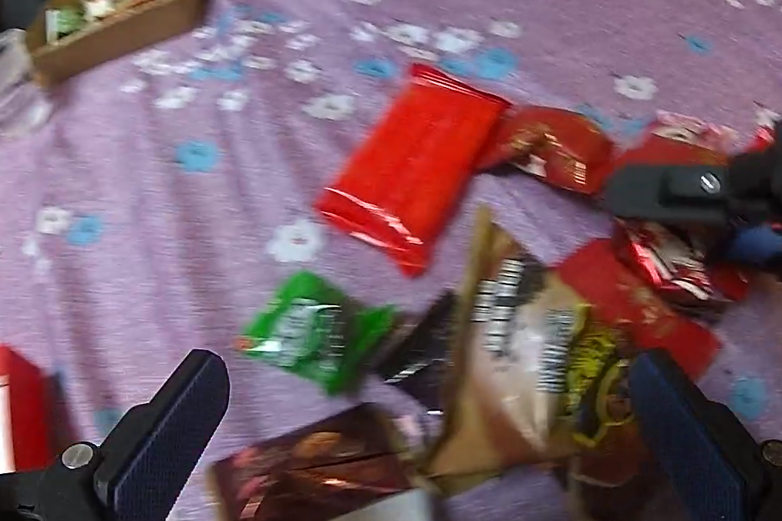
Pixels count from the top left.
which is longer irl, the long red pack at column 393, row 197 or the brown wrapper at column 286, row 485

The long red pack.

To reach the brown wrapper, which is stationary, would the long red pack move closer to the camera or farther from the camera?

Closer.

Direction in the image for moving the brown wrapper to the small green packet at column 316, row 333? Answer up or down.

Up.

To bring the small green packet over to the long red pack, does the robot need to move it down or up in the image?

Up.

